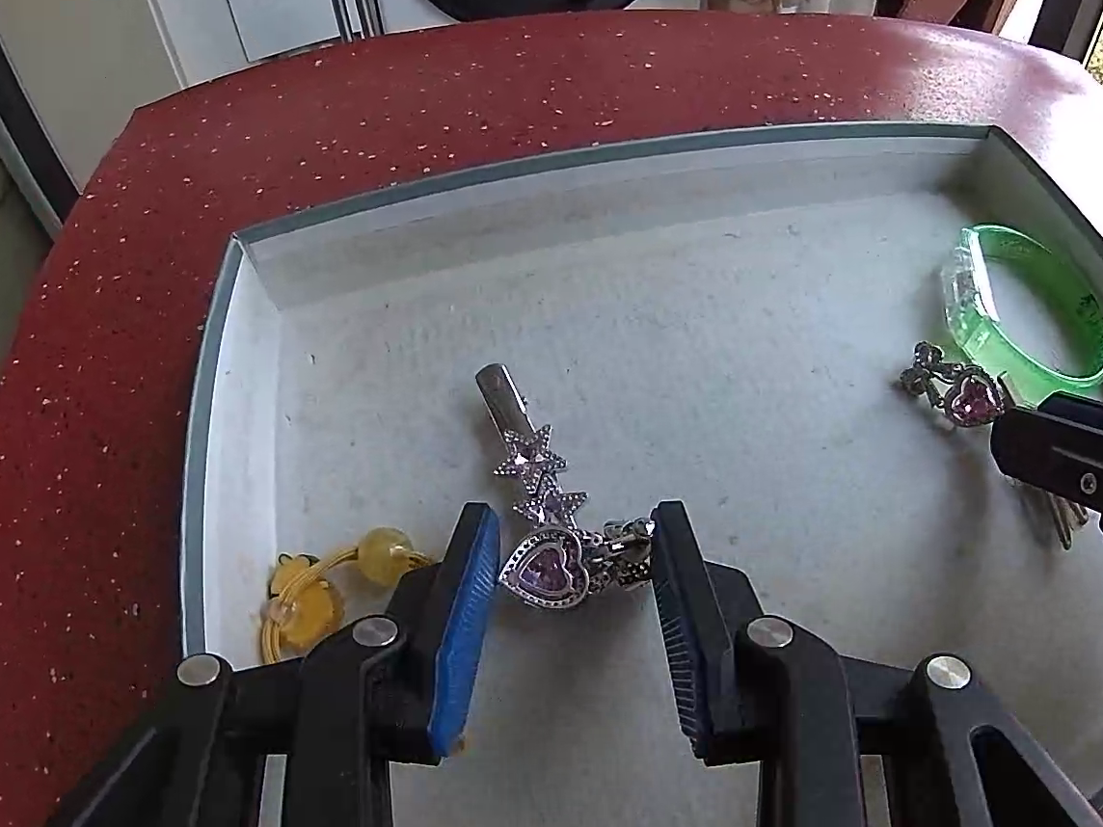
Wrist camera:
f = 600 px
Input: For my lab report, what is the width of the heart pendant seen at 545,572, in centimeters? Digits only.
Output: 1.8
